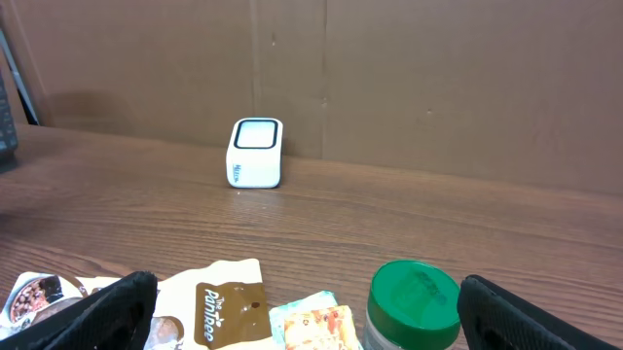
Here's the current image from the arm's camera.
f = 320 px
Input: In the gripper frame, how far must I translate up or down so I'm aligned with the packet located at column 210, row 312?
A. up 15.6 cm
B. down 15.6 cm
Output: B
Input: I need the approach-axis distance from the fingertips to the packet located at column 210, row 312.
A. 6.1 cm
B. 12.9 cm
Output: B
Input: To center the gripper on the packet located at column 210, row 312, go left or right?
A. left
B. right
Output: A
